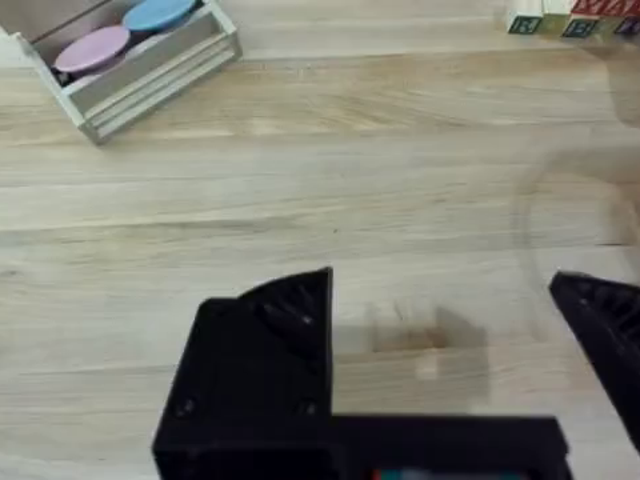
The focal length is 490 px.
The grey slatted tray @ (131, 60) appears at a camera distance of 50.2 cm.
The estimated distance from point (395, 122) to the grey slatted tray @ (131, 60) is 27.9 cm.
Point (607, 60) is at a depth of 54.0 cm.
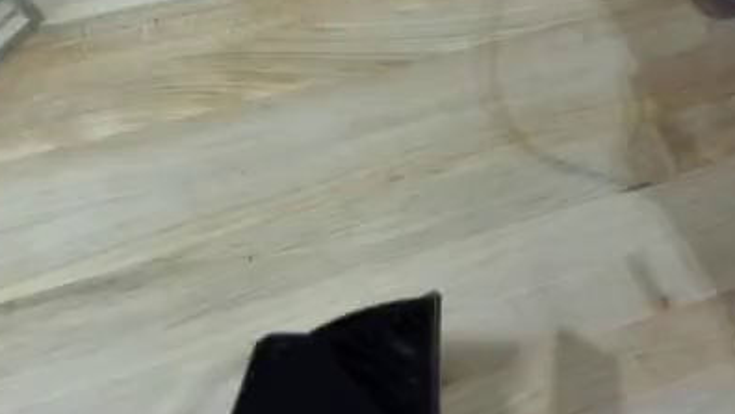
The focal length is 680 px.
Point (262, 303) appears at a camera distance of 45.5 cm.
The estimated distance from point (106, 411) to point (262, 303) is 11.5 cm.
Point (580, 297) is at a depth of 45.2 cm.
